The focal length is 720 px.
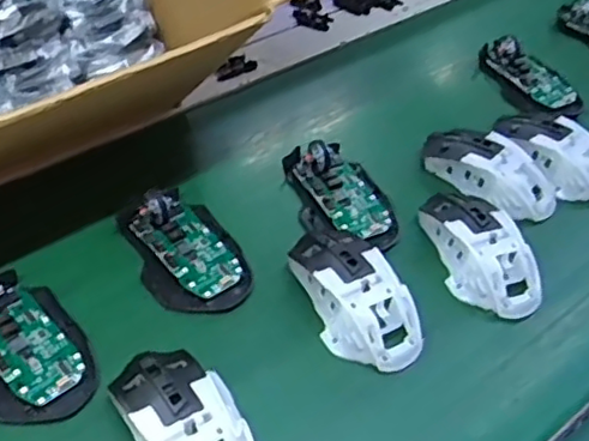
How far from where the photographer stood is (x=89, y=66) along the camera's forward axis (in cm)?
57.3

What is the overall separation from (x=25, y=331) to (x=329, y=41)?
17.04 inches

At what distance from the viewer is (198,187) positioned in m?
0.626

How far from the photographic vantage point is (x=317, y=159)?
0.581 metres

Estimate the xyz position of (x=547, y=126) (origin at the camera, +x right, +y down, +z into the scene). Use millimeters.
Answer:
(215, -80, 621)

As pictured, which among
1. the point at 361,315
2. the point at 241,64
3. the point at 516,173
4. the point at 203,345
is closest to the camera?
the point at 361,315

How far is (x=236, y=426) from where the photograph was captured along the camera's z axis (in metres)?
0.416

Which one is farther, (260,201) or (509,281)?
(260,201)

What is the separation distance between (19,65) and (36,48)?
25mm

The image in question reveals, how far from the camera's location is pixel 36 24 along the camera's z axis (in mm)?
552

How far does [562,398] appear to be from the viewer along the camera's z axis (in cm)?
50.2

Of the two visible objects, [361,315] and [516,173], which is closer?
[361,315]

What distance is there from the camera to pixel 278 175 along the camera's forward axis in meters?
0.603

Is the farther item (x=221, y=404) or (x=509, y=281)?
(x=509, y=281)

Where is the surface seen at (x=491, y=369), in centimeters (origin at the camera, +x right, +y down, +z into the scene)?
(13.7, 10.4, 50.7)

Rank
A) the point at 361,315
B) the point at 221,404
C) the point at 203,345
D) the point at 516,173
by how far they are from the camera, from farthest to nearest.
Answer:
1. the point at 516,173
2. the point at 203,345
3. the point at 361,315
4. the point at 221,404

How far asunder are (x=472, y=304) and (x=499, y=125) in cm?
19.0

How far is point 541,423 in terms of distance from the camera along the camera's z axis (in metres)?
0.494

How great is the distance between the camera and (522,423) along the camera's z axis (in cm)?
49.5

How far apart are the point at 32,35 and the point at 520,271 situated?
408 mm

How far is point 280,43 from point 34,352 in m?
0.408

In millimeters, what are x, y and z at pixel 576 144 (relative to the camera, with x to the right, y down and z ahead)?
(234, -63, 607)

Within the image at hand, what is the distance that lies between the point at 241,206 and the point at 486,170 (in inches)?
7.77
